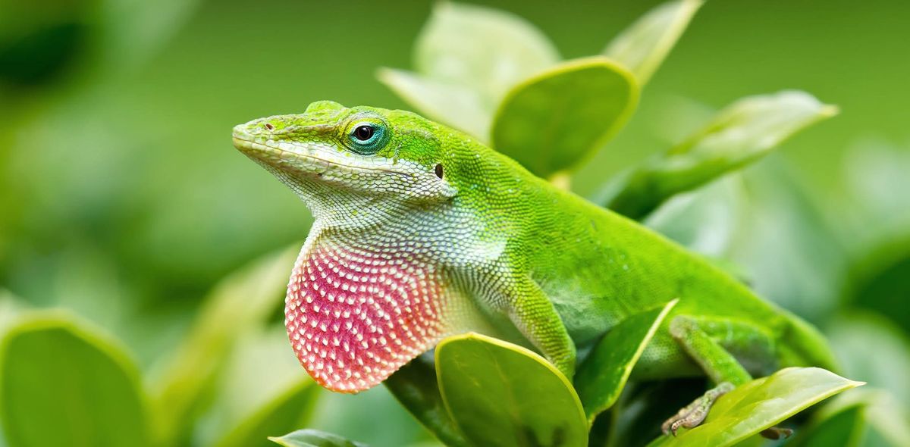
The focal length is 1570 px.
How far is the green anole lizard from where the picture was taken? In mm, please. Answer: 156mm
